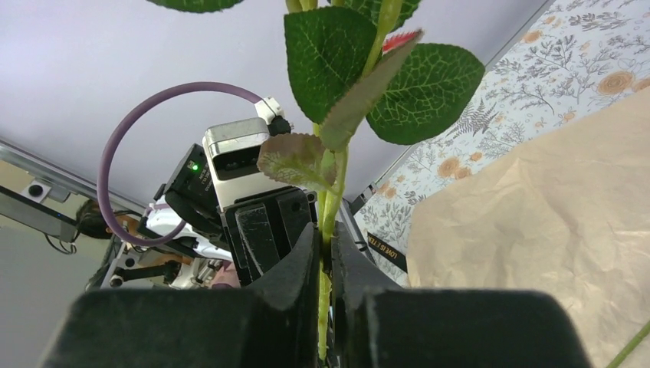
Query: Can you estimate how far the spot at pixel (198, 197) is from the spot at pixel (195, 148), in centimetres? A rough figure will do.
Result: My estimate is 4 cm.
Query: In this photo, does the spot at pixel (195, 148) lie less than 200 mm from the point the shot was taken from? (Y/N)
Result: N.
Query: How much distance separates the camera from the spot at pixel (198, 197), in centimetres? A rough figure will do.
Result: I'd say 30 cm.
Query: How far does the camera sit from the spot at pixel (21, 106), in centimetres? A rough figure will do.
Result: 64 cm or so.
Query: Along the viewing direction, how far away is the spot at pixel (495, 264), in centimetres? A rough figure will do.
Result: Roughly 44 cm.
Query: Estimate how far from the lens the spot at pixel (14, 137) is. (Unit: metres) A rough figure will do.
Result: Approximately 0.67 m.
